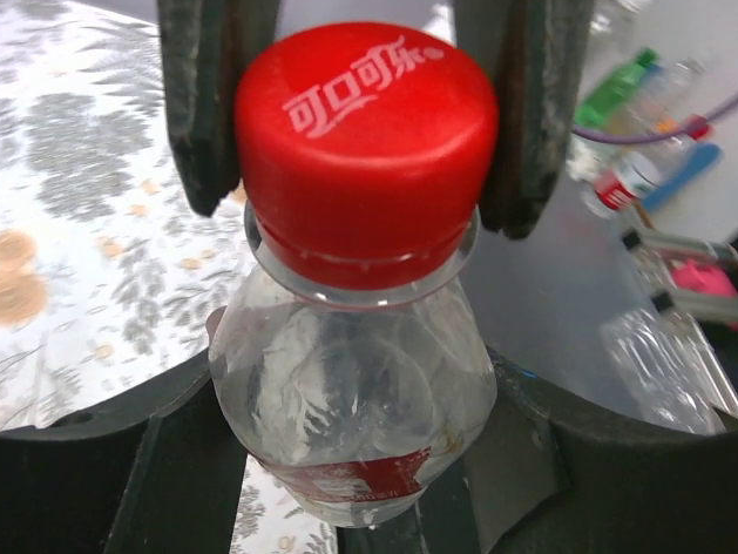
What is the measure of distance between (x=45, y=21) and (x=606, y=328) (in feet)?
2.38

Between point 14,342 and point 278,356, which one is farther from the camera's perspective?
point 14,342

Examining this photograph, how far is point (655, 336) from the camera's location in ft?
1.71

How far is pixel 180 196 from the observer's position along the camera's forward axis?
1.393 ft

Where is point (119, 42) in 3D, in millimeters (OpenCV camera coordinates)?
(-275, -258, 496)

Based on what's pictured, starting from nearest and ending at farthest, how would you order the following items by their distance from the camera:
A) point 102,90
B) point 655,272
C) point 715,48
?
point 102,90 < point 655,272 < point 715,48

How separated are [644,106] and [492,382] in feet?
2.78

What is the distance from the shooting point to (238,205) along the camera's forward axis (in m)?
0.45

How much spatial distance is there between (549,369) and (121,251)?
439 millimetres

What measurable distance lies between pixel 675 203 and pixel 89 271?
234.9 cm

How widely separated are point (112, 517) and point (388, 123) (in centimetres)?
6.4

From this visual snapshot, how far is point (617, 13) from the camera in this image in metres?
0.67

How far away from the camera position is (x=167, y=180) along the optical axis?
1.406ft

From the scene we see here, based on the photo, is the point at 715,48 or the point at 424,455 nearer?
the point at 424,455

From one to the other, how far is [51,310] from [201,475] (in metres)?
0.31

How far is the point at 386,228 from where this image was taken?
0.05 m

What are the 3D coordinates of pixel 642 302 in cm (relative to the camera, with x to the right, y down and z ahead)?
(38.3, 3.5, 64.7)

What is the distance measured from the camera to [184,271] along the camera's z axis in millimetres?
388

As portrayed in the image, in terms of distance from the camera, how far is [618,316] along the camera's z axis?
606 millimetres

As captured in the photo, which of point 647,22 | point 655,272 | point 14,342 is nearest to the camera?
point 14,342

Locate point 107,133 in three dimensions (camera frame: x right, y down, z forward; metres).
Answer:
(-0.248, -0.137, 0.428)

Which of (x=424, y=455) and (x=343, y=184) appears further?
(x=424, y=455)

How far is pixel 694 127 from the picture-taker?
0.62 metres
